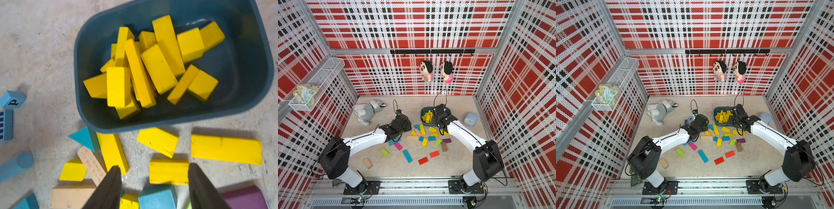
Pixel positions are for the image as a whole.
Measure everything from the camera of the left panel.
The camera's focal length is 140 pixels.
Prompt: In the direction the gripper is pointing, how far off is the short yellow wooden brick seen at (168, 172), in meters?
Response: 0.078 meters

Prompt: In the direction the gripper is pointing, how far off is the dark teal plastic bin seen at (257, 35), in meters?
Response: 0.117 meters

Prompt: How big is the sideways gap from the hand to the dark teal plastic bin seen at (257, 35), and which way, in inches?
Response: Right: 4.8 inches

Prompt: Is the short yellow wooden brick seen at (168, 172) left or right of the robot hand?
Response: Right

